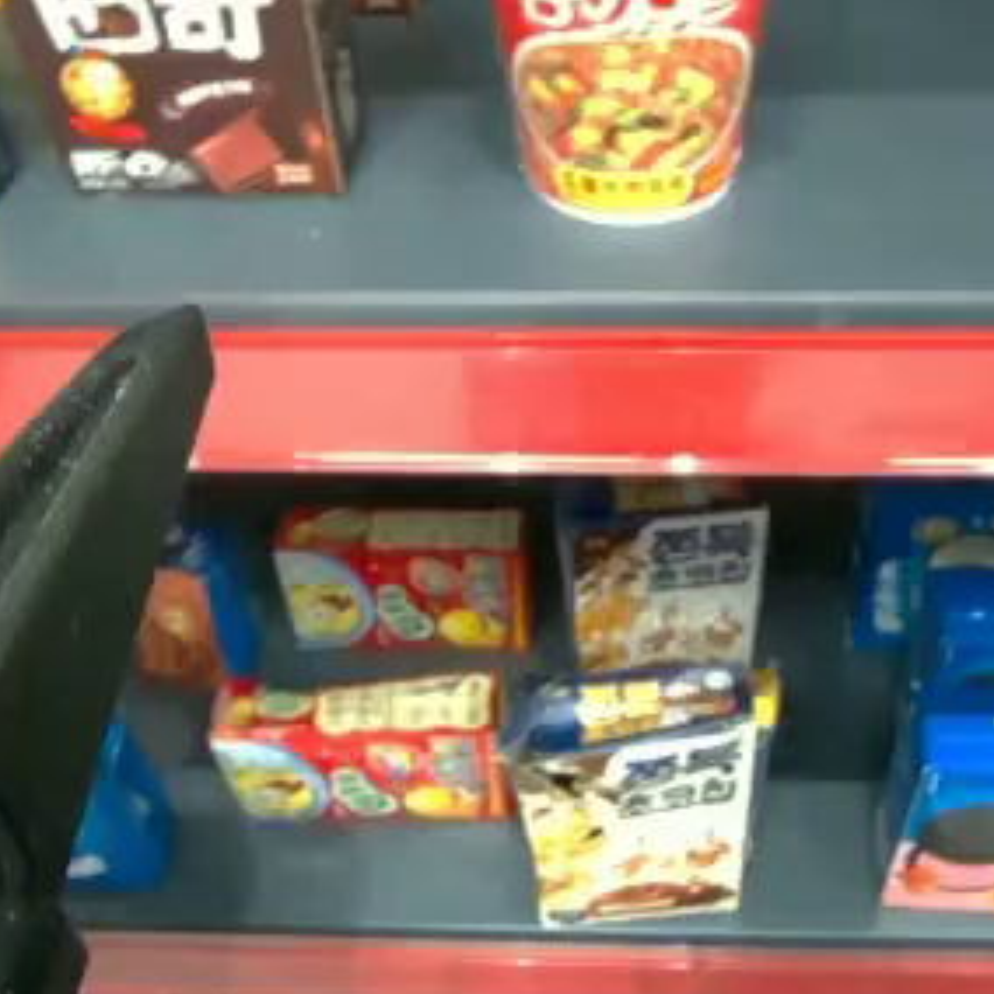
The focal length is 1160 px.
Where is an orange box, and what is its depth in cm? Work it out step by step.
Pixel: (400, 579)
Endpoints: (281, 579), (530, 579)
Apparent size = 530 - 281 = 249 px
Actual size ≈ 14.2 cm
Depth = focal length * actual size / apparent size = 1160 * 14.2 / 249 = 66.2 cm
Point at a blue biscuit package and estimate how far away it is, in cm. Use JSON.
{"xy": [936, 523], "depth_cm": 62.2}
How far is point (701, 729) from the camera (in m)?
0.496
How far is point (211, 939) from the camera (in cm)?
61.3
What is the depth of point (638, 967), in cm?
59.1
